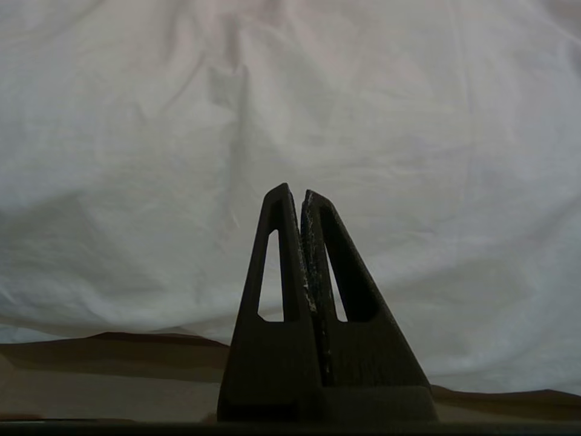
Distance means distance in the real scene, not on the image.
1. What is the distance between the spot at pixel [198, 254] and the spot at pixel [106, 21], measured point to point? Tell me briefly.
9.8in or so.
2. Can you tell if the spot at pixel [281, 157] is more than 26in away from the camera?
no
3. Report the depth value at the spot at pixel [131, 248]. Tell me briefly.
The camera is 12.1in from the spot at pixel [131, 248].
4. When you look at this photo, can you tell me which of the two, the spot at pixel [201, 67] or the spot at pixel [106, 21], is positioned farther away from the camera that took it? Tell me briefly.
The spot at pixel [106, 21].
